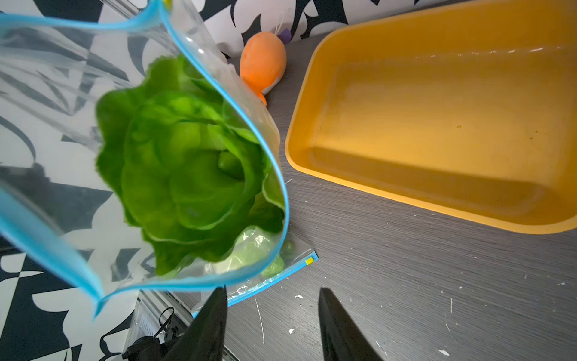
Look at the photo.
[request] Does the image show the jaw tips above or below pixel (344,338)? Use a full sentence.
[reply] In the image, the jaw tips are above pixel (344,338).
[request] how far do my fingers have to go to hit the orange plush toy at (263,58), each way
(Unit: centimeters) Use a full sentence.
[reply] The displacement from the fingertips to the orange plush toy at (263,58) in the end-effector frame is 3.4 centimetres to the left, 11.6 centimetres up and 42.8 centimetres forward.
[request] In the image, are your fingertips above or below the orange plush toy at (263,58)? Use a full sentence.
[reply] The fingertips appear below the orange plush toy at (263,58) in the image.
